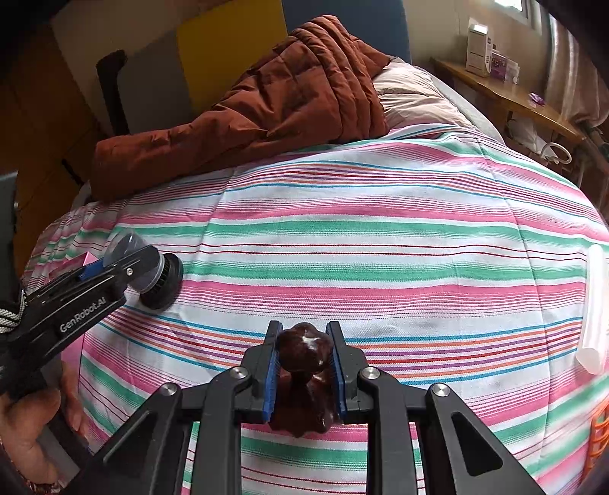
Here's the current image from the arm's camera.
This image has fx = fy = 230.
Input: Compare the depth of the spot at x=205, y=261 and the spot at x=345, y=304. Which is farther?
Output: Farther: the spot at x=205, y=261
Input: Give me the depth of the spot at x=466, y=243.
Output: Close to 167 mm.
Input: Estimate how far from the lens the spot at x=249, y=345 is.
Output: Roughly 159 mm.
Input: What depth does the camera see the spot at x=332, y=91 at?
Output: The camera is 236 mm from the spot at x=332, y=91.
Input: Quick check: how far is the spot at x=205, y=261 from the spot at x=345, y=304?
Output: Approximately 129 mm.
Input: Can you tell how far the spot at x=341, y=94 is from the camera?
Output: I'd say 234 mm.
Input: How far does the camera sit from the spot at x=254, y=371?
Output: About 80 mm.
